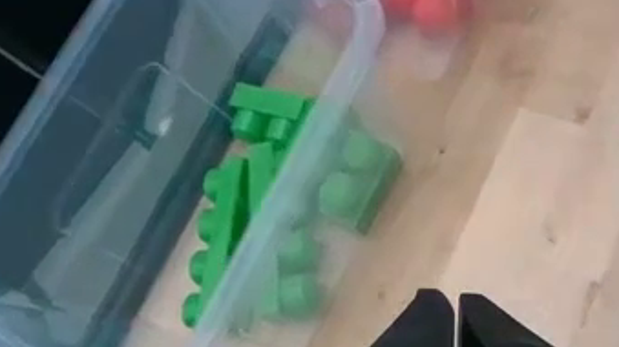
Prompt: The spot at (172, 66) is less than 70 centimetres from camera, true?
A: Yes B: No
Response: A

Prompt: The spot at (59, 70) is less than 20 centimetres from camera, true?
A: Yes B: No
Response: B

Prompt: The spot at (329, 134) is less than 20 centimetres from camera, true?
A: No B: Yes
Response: A

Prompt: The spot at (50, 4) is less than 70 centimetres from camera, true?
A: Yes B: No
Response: B

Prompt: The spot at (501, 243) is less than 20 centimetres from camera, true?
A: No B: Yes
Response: A

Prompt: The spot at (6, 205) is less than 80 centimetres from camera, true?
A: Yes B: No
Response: A

